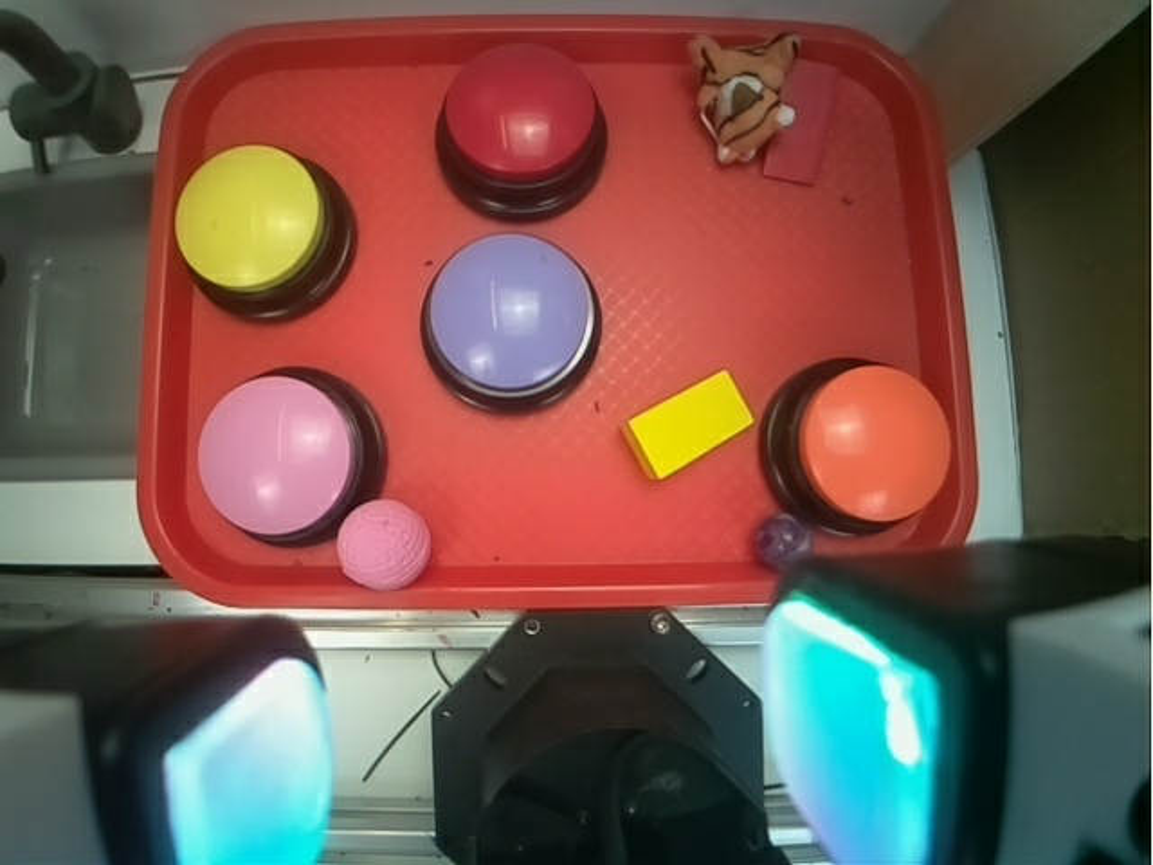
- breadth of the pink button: 0.07 m.
